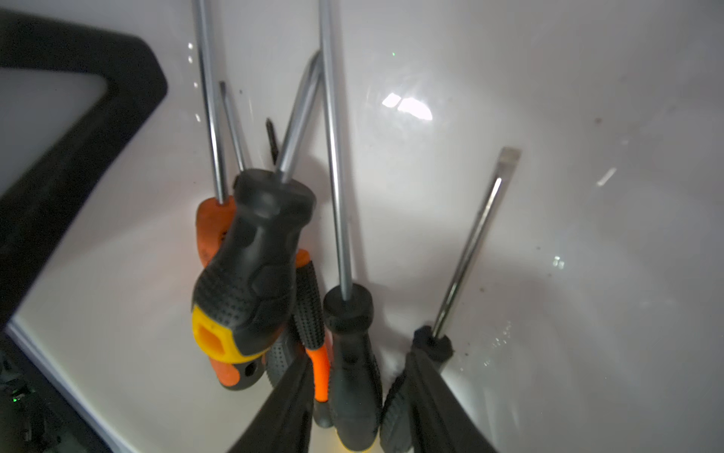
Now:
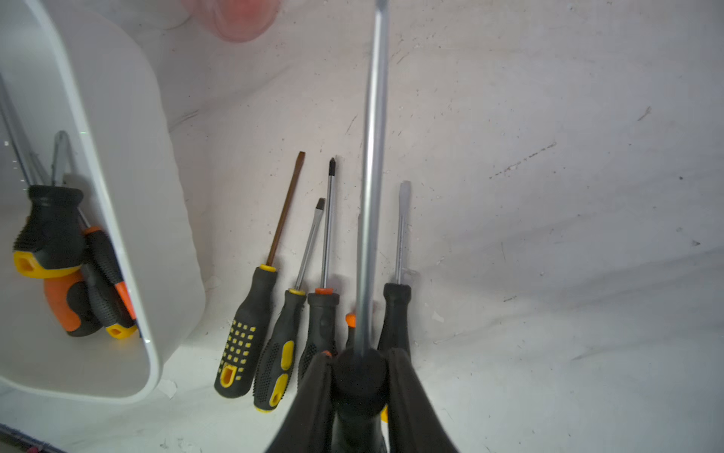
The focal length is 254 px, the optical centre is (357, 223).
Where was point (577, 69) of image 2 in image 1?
out of view
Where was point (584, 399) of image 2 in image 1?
out of view
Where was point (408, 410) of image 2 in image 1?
on the gripper
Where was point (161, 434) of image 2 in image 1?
out of view
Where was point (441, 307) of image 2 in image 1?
out of view
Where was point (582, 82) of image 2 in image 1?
out of view
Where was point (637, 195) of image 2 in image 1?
out of view
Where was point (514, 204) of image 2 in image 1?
out of view
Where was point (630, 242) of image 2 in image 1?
out of view
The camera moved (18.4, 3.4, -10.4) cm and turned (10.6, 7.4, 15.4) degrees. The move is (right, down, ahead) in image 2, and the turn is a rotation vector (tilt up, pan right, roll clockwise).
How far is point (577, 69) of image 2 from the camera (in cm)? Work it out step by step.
In image 1: out of view, so can't triangulate
Depth ≈ 19.7 cm
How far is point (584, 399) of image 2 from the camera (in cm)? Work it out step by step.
In image 1: out of view, so can't triangulate
Depth ≈ 17.4 cm
